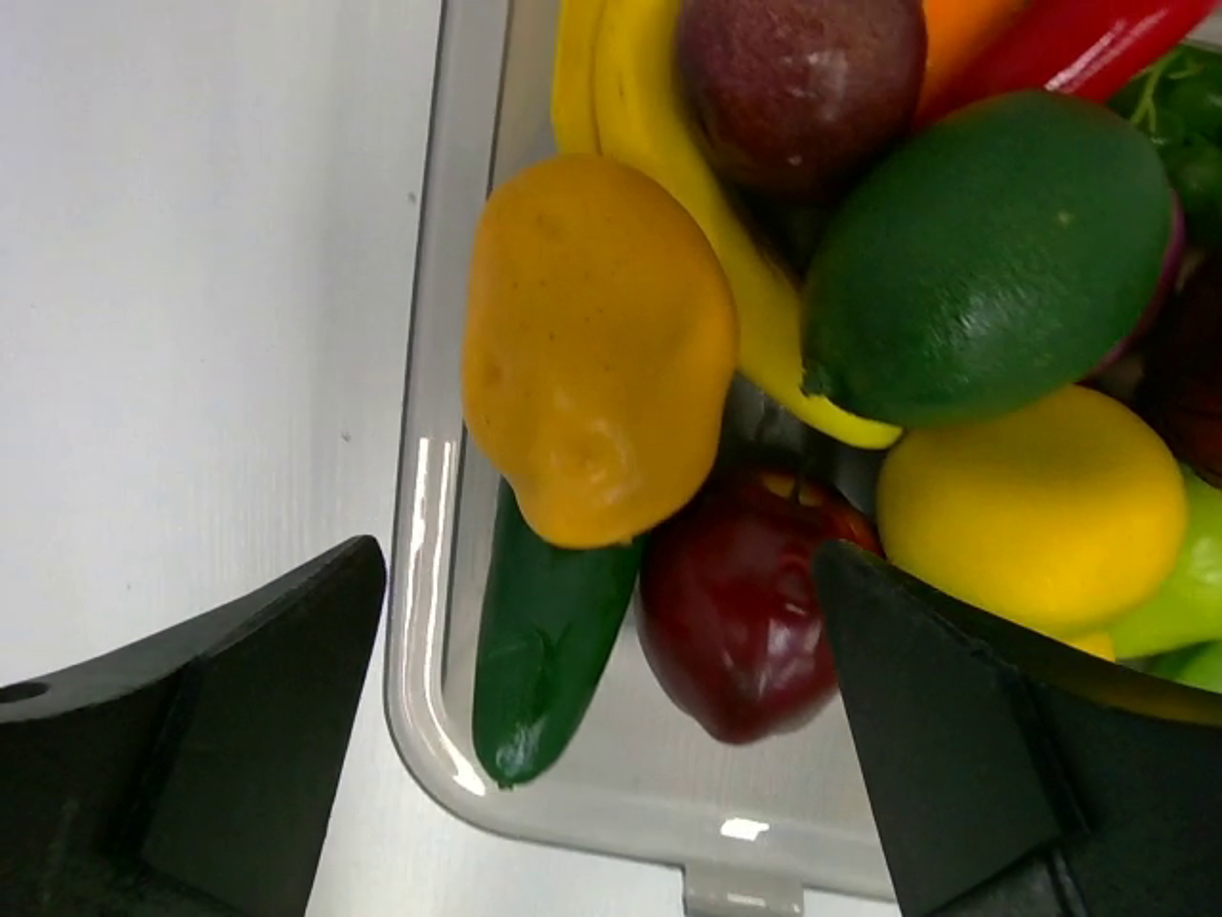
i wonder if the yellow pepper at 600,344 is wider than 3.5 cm Yes
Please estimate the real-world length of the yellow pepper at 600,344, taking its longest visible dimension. Roughly 8.9 cm
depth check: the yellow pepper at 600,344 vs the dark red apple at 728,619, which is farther The dark red apple
